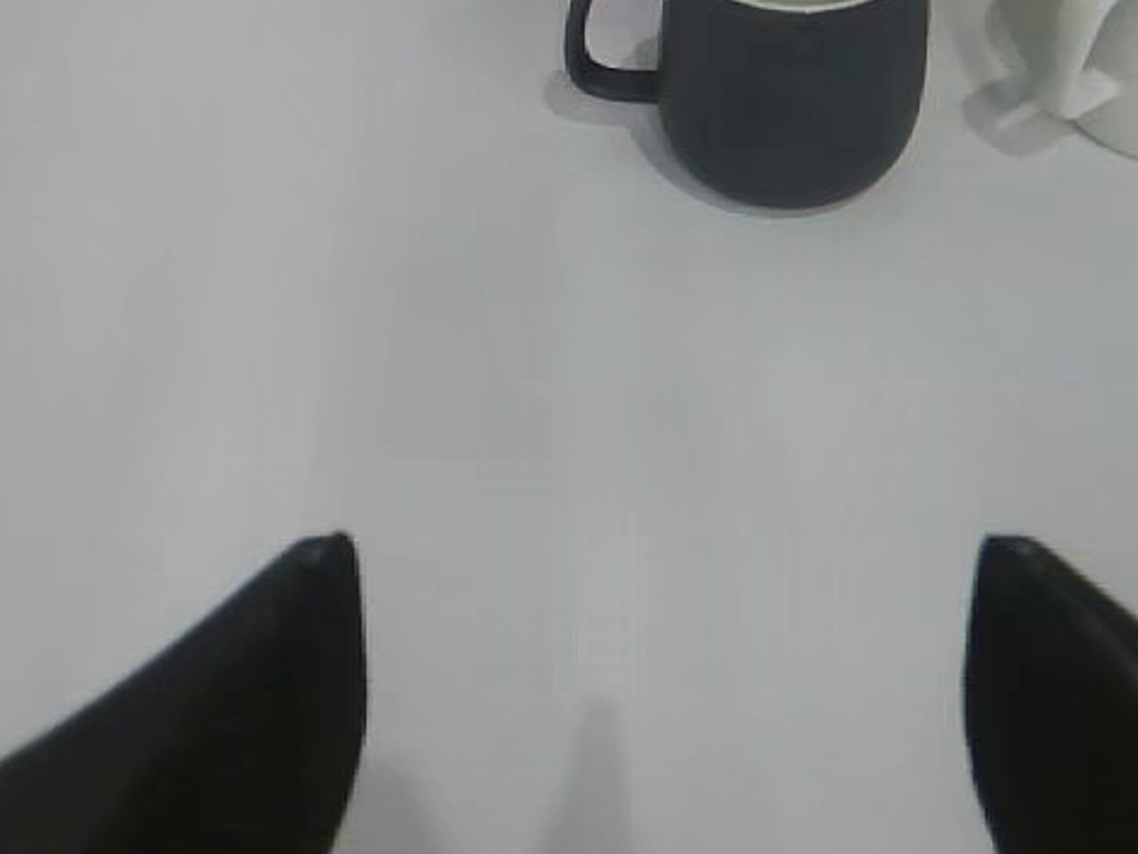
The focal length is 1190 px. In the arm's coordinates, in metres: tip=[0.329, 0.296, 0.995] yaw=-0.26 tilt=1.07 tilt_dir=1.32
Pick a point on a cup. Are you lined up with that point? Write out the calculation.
Cup: pixel (784, 88)
Going straight down, the gripper lands: below the image
Error right in the image ≈ 0.038 m
Error up in the image ≈ 0.230 m
Image right, in the arm's axes = (cos(yaw), sin(yaw)) = (cos(-0.26), sin(-0.26)) = (0.966, -0.257)
Image up, in the arm's axes = (-sin(yaw), cos(yaw)) = (0.257, 0.966)
Move = error right × image right + error up × image up = 0.038 × (0.966, -0.257) + 0.230 × (0.257, 0.966) = (0.096, 0.212) m
New position = tip + move = (0.329, 0.296) + (0.096, 0.212) = (0.425, 0.508) m
Length of the move = √(0.096² + 0.212²) = 0.233 m
Lined up (within 0.02 m)? 0.233 ≥ 0.02, so no
